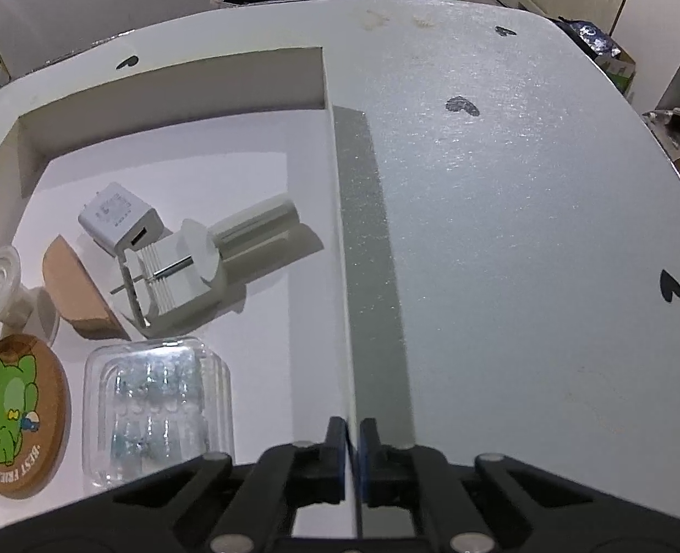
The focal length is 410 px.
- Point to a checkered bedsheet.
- checkered bedsheet not visible
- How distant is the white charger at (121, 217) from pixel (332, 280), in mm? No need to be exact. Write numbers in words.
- one hundred thirty millimetres
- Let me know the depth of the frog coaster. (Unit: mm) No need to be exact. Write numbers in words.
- one hundred seventy-one millimetres
